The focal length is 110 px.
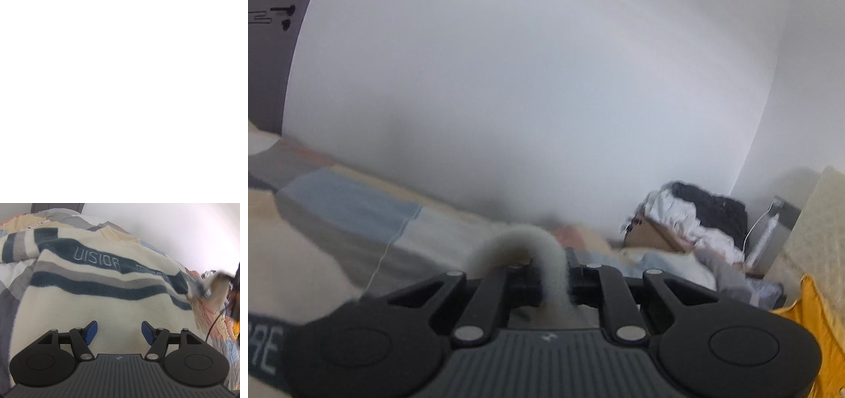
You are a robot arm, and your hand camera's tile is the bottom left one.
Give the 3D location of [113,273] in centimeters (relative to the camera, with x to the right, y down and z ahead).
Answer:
(-1.4, -5.6, 25.4)

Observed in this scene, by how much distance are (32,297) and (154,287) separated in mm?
231

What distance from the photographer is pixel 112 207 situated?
2.781 ft

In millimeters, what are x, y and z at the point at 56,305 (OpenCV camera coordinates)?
(-92, 12, 144)

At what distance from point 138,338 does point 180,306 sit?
7.17 inches

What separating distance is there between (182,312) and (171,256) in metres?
1.01

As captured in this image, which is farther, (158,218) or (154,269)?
(158,218)

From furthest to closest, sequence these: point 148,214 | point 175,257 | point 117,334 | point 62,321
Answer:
point 175,257 → point 148,214 → point 117,334 → point 62,321

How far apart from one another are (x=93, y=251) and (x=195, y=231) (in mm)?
1136

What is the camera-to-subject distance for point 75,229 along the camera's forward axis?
326 mm

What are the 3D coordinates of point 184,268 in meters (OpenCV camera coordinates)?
(0.438, -0.194, 0.657)

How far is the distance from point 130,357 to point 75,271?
0.627ft

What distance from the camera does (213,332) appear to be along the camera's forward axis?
340mm

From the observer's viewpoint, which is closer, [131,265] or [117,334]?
[117,334]

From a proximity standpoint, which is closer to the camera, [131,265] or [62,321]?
[62,321]

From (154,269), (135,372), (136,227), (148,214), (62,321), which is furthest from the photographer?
(136,227)

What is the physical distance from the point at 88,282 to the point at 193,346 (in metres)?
0.19

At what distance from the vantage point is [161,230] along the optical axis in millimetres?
916

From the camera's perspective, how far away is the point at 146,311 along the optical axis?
0.670ft

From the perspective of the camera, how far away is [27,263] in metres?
0.17

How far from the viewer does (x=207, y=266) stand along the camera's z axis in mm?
1007

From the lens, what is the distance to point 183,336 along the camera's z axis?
0.265 ft

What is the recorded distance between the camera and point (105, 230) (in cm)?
37.1
